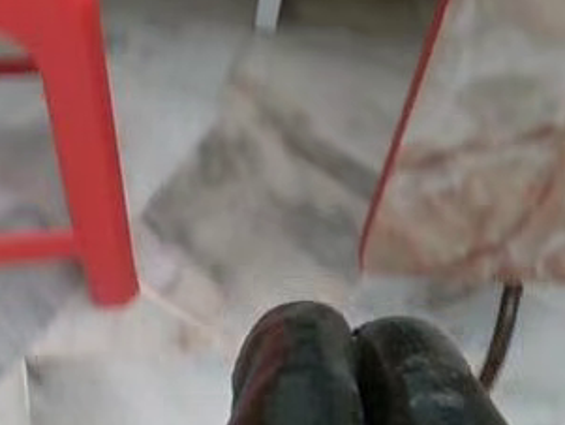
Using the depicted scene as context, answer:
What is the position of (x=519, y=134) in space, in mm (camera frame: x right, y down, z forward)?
(186, -60, 606)

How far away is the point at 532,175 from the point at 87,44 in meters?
0.404

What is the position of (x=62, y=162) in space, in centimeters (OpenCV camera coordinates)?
(-22.1, -4.8, 76.9)

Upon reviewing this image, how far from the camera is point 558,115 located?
0.595 metres

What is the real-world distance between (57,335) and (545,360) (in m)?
0.627

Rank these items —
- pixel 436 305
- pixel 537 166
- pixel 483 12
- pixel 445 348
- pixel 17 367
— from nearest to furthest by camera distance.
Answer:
pixel 445 348
pixel 483 12
pixel 537 166
pixel 17 367
pixel 436 305

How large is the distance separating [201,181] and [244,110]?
176mm

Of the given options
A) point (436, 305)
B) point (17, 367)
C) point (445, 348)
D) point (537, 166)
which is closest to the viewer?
point (445, 348)

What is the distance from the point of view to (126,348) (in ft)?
2.949

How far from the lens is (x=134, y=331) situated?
36.05 inches

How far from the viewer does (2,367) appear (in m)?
0.859

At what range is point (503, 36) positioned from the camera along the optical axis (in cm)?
54.0

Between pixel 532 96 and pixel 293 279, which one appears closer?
pixel 532 96

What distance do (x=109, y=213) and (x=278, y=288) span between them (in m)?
0.266

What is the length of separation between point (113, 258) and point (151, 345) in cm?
11.7

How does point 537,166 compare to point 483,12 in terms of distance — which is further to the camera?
point 537,166

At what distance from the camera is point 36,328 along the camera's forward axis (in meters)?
0.898

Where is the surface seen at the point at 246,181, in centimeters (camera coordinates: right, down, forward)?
(-5.3, -4.2, 111.9)

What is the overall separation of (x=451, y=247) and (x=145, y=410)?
399mm

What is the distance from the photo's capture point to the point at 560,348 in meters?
1.002

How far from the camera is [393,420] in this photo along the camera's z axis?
2.70 inches

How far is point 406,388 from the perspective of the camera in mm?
72
